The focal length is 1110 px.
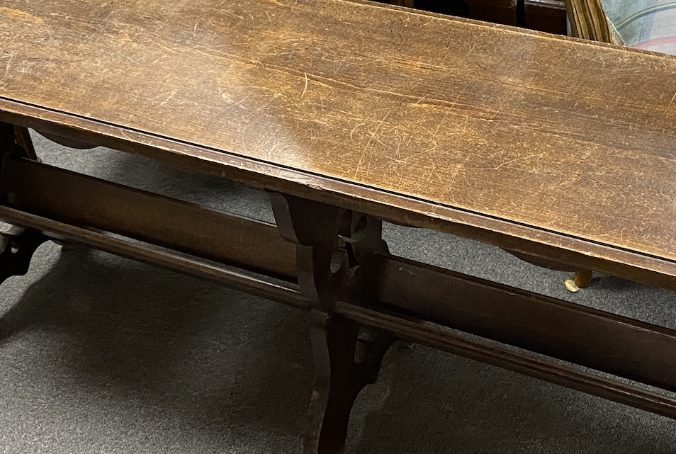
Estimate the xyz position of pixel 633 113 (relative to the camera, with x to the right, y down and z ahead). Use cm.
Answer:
(32, -12, 121)

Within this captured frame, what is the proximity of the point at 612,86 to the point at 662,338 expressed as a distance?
35 centimetres

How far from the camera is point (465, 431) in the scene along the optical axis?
165 cm

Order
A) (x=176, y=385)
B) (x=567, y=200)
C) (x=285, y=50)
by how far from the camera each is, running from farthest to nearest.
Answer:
(x=176, y=385)
(x=285, y=50)
(x=567, y=200)

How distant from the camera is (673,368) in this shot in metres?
1.40

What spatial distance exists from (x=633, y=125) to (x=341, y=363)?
0.59 meters

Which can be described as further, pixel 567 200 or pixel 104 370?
pixel 104 370

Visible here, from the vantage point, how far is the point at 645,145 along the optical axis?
1.17 metres

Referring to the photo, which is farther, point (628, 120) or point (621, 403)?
point (621, 403)

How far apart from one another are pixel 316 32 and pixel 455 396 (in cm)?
62

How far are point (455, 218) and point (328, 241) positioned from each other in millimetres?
360

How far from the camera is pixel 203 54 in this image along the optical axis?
138 cm

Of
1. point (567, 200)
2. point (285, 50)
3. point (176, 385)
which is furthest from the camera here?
point (176, 385)

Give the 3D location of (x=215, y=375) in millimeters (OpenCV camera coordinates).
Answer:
(-196, 239, 1790)

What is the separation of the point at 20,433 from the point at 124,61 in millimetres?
673

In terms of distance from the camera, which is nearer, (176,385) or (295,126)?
(295,126)

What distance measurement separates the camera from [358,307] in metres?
1.52

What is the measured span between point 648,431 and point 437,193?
0.68 metres

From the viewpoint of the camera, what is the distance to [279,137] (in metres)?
1.25

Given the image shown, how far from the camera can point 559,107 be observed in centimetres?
123

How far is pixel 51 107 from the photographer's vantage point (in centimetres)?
133

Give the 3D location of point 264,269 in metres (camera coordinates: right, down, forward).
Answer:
(-0.11, 0.06, 1.66)

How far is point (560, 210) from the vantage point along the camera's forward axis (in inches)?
43.7
